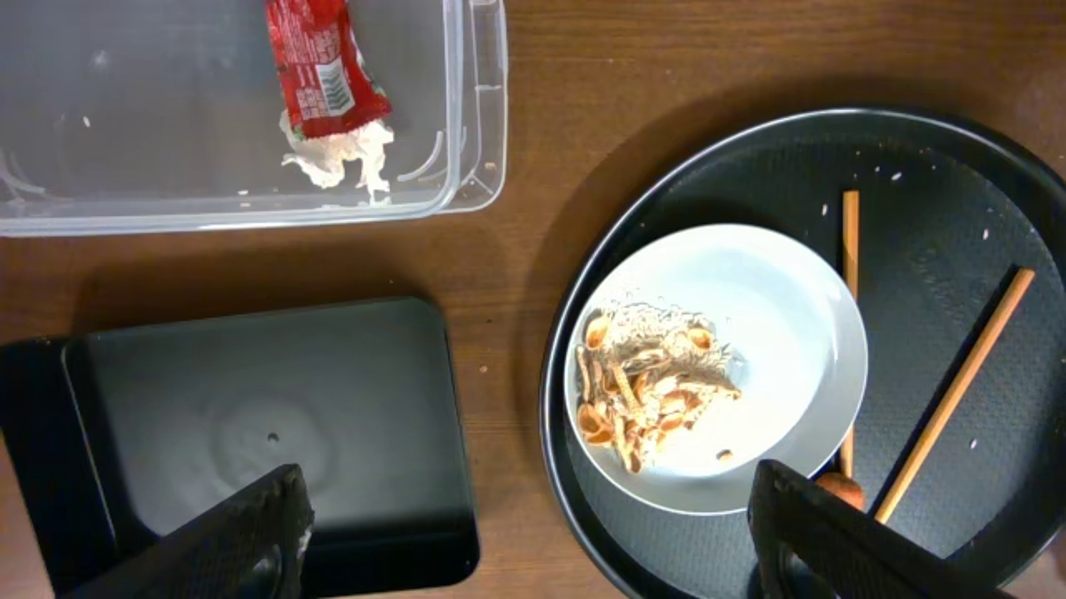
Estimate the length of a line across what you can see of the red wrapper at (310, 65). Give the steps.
Real size ≈ 4.3 cm
Endpoints: (279, 73), (358, 53)
Size in the image = sqrt((358 - 279)^2 + (73 - 53)^2) = 81 px
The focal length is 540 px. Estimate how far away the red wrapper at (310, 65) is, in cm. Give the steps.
Depth = focal length * real size / size in the image = 540 * 4.3 / 81 = 28.7 cm
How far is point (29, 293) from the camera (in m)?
0.339
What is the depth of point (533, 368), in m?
0.352
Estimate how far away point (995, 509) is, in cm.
37.0
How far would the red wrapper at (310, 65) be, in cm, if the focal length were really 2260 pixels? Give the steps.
Depth = focal length * real size / size in the image = 2260 * 4.3 / 81 = 120.0 cm
